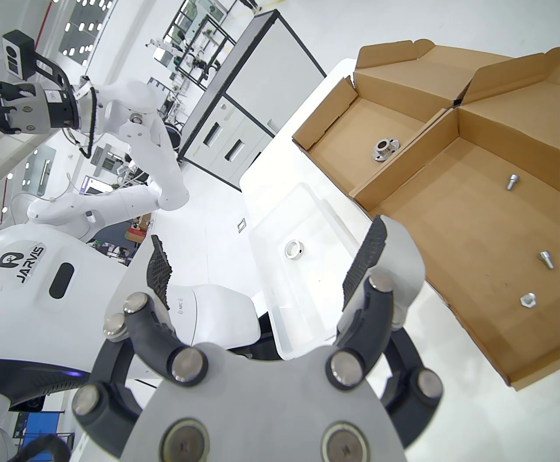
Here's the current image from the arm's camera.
[request] Could you check if point [336, 201] is closer to the camera than 30 centimetres? (yes/no)
[reply] no
[request] Does point [414, 46] fall at a range of less than 20 centimetres from the camera? (yes/no)
[reply] no
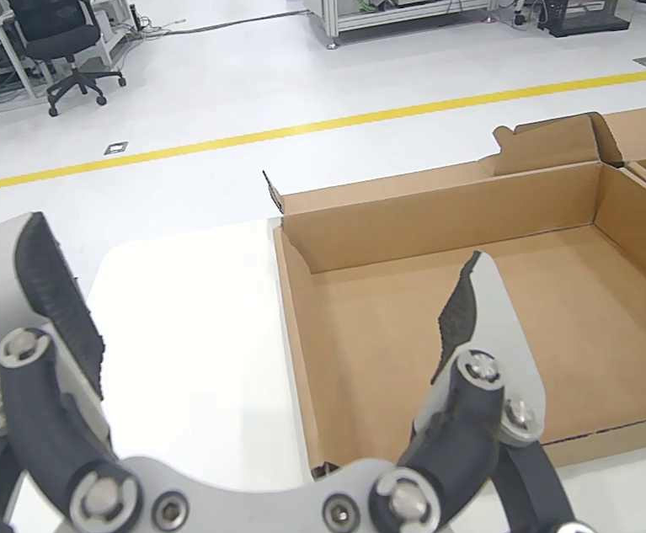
[request] Could you check if the cardboard boxes at [596, 316] is closer to the camera than 20 centimetres? (yes/no)
[reply] no
[request] Does point [212, 205] fall at a range of less than 100 centimetres from the camera? (yes/no)
[reply] no
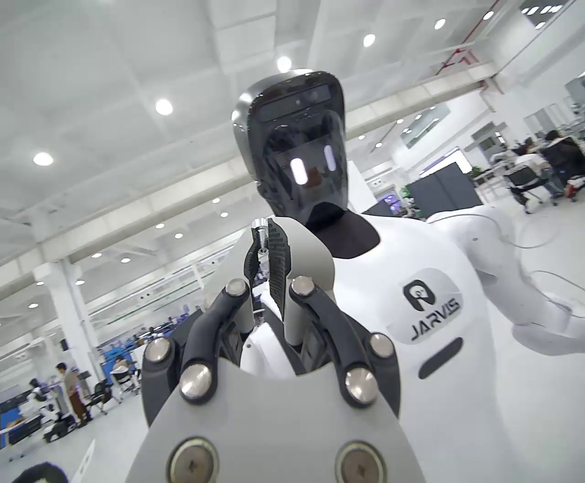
[request] Could you check if point [219, 158] is closer to the camera than 300 centimetres? (yes/no)
[reply] no
[request] Does point [112, 161] fall at a range of less than 170 centimetres from the camera? (yes/no)
[reply] no
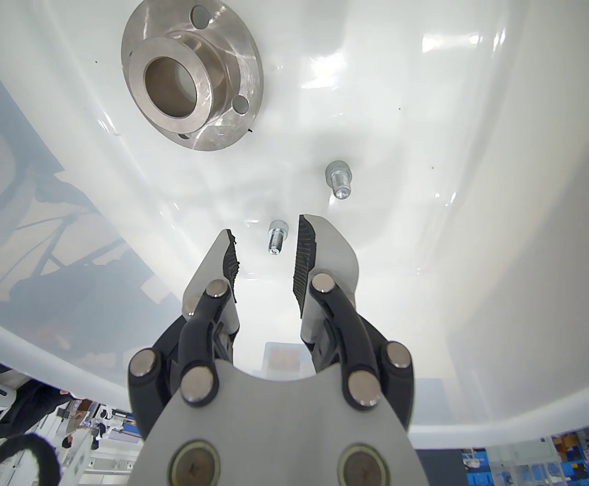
[request] Could you check if the metal flange at [192, 73] is closer to the camera than 10 centimetres? (yes/no)
[reply] yes
[request] Does the white tray at [436, 230] fall at a range of less than 6 centimetres from the camera? (yes/no)
[reply] no
